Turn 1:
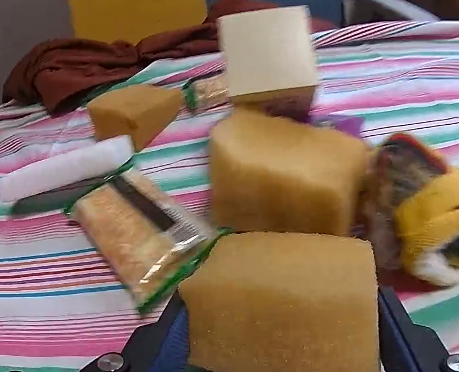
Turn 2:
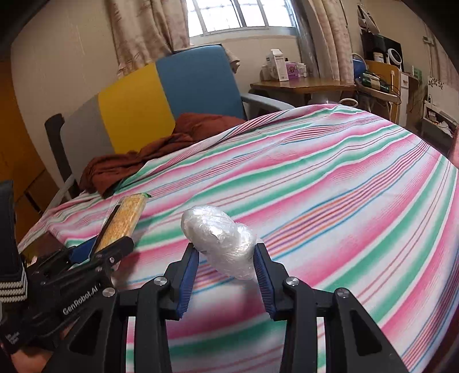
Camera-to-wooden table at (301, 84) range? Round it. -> 0.71 m
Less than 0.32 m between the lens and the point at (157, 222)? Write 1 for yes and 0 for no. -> 1
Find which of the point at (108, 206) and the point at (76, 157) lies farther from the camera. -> the point at (76, 157)
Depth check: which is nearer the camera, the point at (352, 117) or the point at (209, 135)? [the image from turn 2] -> the point at (352, 117)
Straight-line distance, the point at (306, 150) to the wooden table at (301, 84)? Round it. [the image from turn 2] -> 0.72 m
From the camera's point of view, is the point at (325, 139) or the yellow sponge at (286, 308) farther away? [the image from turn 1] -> the point at (325, 139)
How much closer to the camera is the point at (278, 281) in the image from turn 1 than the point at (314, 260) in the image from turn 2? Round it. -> 0.04 m
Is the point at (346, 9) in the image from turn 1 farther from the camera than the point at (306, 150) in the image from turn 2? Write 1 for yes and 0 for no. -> 1
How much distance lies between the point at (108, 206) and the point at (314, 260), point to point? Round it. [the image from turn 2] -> 0.35 m
